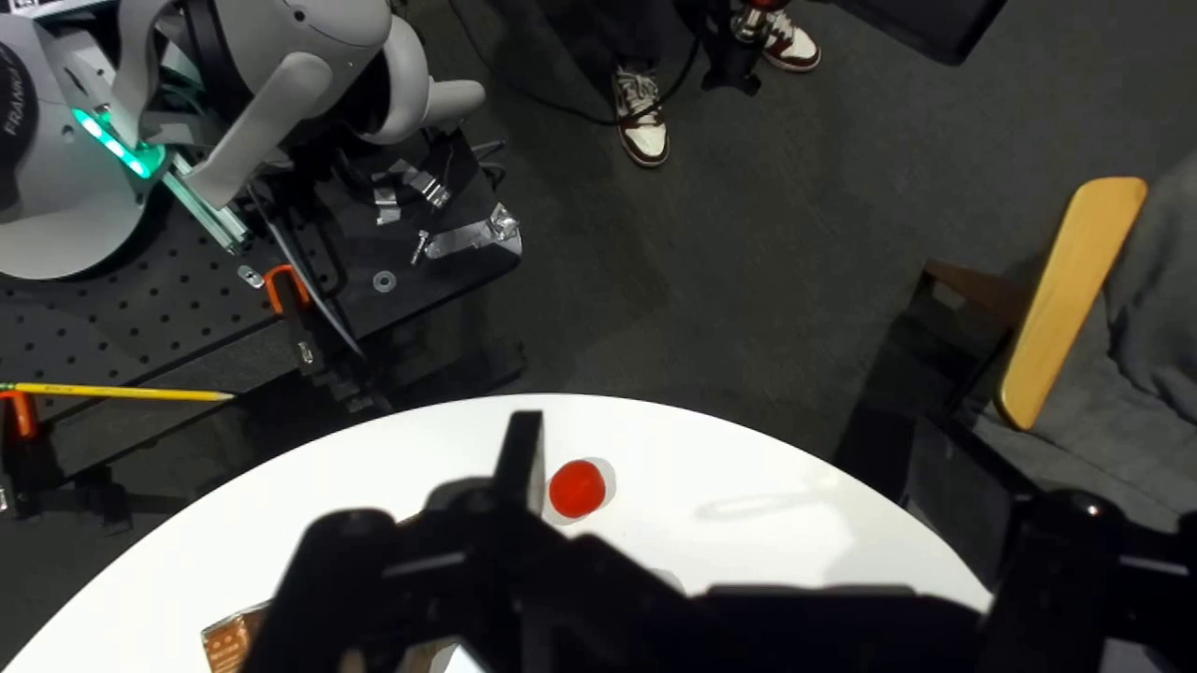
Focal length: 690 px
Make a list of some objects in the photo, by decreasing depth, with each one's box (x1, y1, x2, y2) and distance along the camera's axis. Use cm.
1. white brown sneaker: [763, 10, 821, 72]; 150.6 cm
2. white brown sneaker: [613, 65, 670, 167]; 142.8 cm
3. gray armchair: [928, 155, 1197, 530]; 95.2 cm
4. red ball: [549, 460, 606, 519]; 55.6 cm
5. orange clamp: [0, 391, 37, 440]; 52.7 cm
6. brown snack package: [201, 601, 270, 673]; 50.4 cm

